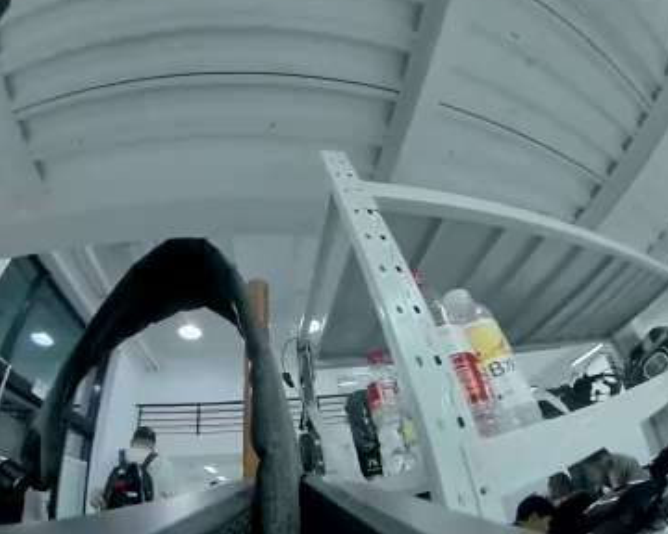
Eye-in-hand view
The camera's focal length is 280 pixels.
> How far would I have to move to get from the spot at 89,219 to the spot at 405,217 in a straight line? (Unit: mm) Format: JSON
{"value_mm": 1364}
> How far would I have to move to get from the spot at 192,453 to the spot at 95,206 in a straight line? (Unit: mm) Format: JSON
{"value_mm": 5246}
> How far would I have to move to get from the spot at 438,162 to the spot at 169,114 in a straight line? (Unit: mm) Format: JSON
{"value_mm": 1412}
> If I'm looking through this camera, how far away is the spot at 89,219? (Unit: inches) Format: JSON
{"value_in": 41.3}
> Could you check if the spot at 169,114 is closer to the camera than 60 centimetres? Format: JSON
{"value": false}
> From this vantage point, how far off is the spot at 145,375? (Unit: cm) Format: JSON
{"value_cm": 486.8}
